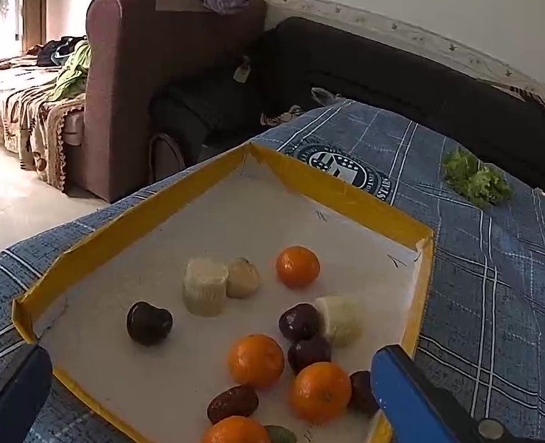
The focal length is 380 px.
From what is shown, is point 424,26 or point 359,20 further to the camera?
point 359,20

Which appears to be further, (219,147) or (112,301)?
(219,147)

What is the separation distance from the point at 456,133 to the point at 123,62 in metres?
1.329

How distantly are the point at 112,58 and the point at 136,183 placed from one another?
587 millimetres

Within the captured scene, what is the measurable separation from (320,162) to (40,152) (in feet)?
5.055

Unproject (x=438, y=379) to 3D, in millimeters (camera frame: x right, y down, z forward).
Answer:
(139, 124, 267)

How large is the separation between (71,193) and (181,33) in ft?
2.889

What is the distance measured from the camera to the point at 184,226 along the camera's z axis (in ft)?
1.090

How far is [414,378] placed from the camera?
0.089 meters

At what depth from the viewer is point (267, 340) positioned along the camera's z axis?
0.742 ft

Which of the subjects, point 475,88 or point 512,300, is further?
point 475,88

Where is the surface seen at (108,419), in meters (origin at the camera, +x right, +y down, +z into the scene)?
(-0.074, 0.094, 0.148)

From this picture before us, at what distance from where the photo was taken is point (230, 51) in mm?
1602

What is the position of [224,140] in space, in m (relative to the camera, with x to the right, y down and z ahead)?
(-0.174, -0.301, 1.375)

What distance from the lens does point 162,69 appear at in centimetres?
134.0

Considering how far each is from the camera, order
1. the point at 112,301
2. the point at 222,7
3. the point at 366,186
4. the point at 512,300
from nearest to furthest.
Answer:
1. the point at 112,301
2. the point at 512,300
3. the point at 366,186
4. the point at 222,7

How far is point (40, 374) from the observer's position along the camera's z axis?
3.20 inches

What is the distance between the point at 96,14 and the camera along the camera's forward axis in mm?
1093

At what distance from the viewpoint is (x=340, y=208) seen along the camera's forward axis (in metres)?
0.408

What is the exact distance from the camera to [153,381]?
20.9cm

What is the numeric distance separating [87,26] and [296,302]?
4.382 ft

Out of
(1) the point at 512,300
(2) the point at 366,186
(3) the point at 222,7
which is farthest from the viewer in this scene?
(3) the point at 222,7

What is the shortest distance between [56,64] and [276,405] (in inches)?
94.43
